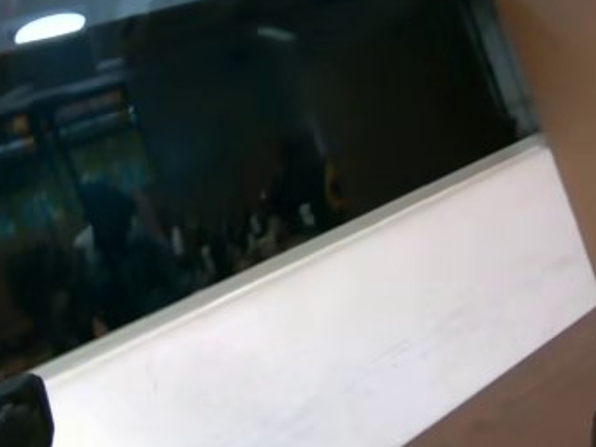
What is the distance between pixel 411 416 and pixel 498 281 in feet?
0.986

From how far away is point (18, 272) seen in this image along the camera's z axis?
0.787m

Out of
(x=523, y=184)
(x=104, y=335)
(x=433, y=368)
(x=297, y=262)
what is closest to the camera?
(x=104, y=335)

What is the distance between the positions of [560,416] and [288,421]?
421mm

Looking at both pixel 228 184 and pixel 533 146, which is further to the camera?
pixel 533 146

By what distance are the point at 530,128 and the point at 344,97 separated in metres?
0.404

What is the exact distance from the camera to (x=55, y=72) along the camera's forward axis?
835 millimetres

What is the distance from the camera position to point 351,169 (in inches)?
40.18

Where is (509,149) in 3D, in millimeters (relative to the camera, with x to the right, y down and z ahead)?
(423, -147, 1119)

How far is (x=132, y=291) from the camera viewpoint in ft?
2.773

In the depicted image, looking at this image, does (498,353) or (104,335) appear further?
(498,353)

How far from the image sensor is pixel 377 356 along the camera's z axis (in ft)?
3.117

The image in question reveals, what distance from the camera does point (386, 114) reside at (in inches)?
41.99

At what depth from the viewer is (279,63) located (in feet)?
3.265

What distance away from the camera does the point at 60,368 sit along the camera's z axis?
773 mm

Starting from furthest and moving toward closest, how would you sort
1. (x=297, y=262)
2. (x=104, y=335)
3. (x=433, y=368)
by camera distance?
(x=433, y=368) → (x=297, y=262) → (x=104, y=335)

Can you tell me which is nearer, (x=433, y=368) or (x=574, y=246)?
(x=433, y=368)

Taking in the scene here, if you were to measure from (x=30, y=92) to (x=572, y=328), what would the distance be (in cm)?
105.7

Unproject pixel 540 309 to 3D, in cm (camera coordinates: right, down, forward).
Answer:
(47.6, 16.8, 110.1)

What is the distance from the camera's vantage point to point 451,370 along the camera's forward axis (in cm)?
100.9

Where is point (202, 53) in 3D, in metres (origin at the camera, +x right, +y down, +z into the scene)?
(-0.158, -0.282, 0.940)

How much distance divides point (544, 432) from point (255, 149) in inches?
24.88

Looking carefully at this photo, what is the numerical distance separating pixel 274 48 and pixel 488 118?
1.599 feet
